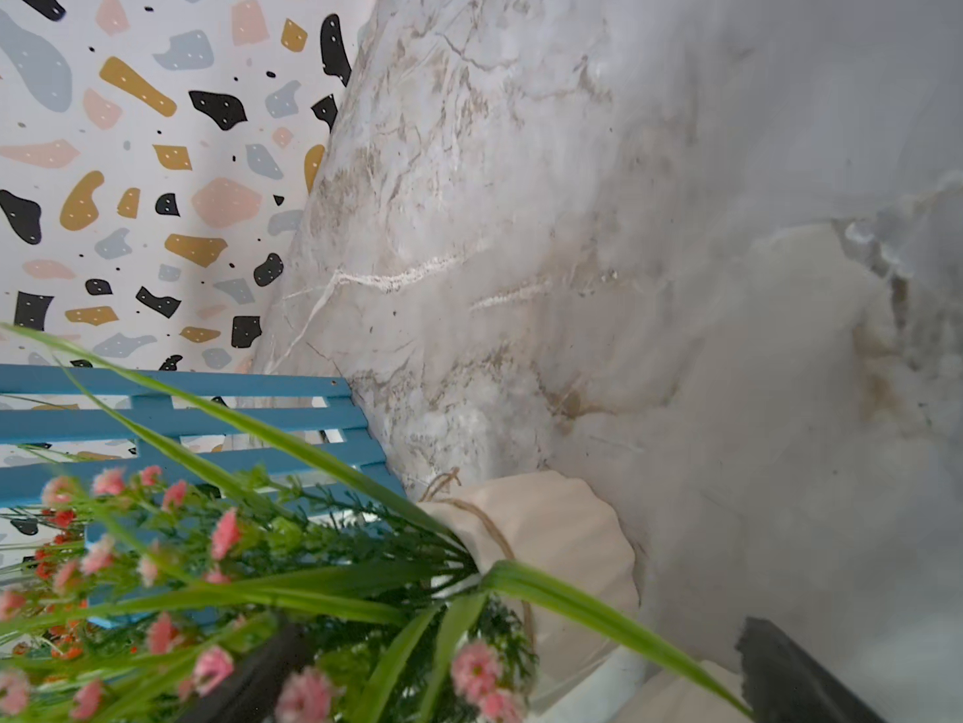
Does the end effector need a leftward or rightward shift to align with the pink plant @ (302, 713)?
Answer: left
